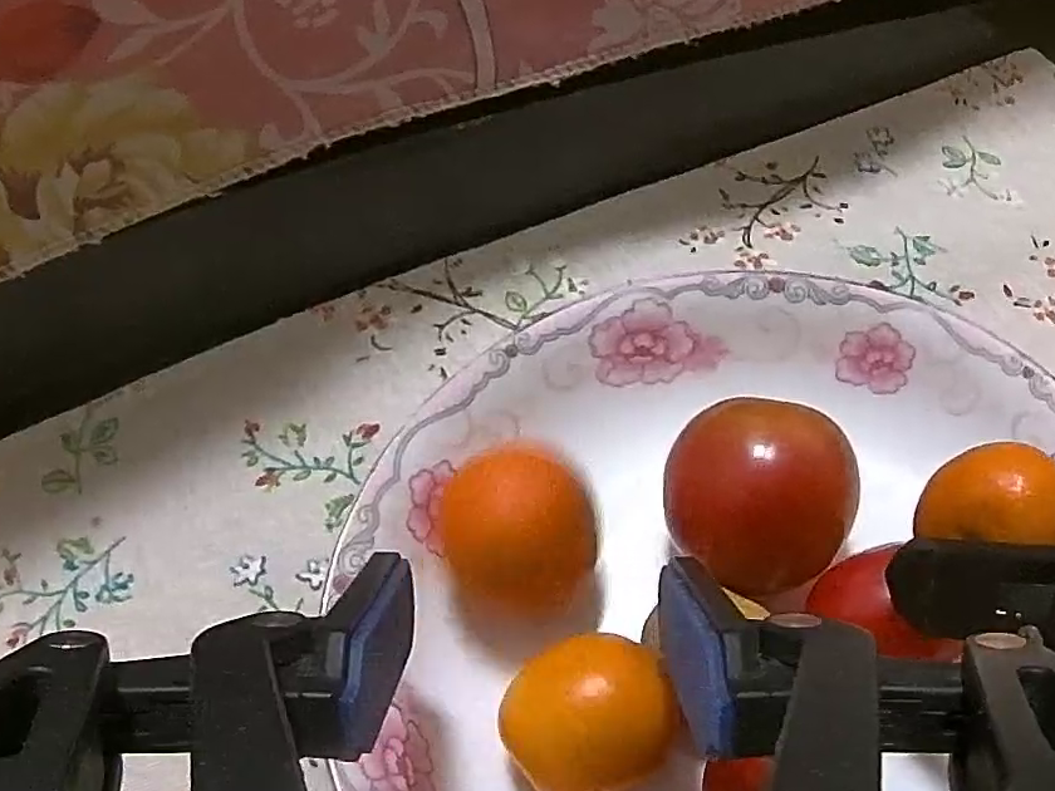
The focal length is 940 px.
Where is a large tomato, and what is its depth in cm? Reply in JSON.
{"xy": [756, 478], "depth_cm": 18.1}
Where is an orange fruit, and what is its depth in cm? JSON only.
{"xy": [589, 717], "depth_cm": 15.9}
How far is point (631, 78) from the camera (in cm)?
26.6
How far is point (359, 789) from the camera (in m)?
0.153
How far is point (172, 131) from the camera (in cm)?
22.0
